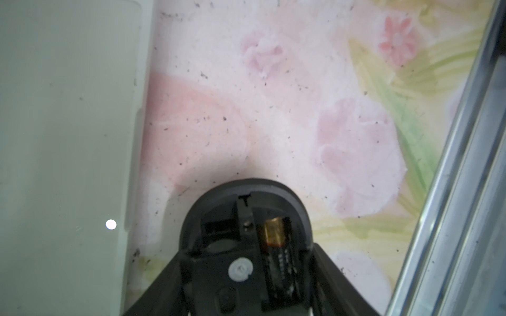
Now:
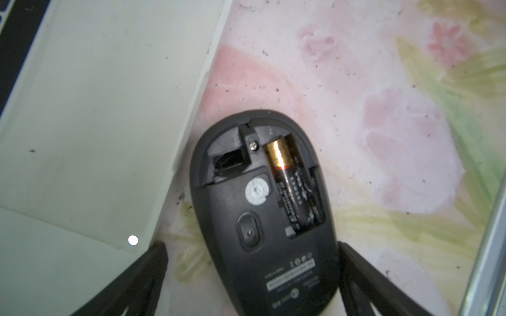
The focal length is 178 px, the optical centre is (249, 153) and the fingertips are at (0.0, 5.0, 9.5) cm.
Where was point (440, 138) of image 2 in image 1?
[387, 143]
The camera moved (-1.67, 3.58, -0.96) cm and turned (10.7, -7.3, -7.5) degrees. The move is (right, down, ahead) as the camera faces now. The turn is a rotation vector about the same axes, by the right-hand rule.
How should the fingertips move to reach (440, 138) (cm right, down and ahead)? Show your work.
Match in image 1: (387, 143)
Lens distortion: small
Corrected for the turn = (387, 143) rotated by (-10.7, 7.3, 7.5) degrees = (428, 200)
Shift in y = 200 - 138 = 62 px
Pixels from centre = 200 - 153 = 47 px
Depth = (focal length * move down - pixels from centre * move ahead) / shift = (178 * 3.58 - 47 * (-0.96)) / 62 = (637.24 - (-45.12)) / 62 = 682.36 / 62 = 11.0 cm
Right of the camera = (x - centre x) * depth / focal length = (440 - 249) * 11.0 / 178 = 11.8 cm
Down from the camera = (y - centre y) * depth / focal length = (138 - 153) * 11.0 / 178 = -0.9 cm
Offset = (right, down, depth) - fingertips = (11.8, -0.9, 11.0) - (0.0, 5.0, 9.5) = (11.8, -5.9, 1.5) cm
Between the fingers? no
